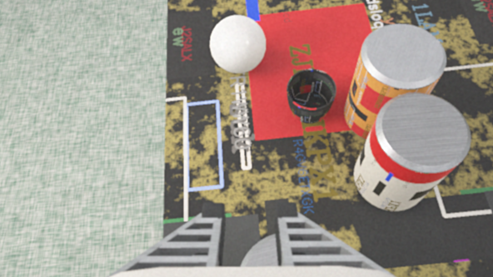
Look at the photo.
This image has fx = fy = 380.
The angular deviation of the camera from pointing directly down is 28°.
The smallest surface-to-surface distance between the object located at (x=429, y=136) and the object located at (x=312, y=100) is 5.7 cm.
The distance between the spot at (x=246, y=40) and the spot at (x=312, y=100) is 10.5 cm.
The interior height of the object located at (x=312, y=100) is 3.7 cm.
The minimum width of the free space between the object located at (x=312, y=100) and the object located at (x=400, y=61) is 1.4 cm.
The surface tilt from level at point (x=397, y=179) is 90°.
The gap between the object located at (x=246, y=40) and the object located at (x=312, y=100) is 4.9 cm.
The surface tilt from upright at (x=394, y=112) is 90°.
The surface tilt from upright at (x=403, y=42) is 90°.
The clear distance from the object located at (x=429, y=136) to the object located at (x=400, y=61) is 0.4 cm.
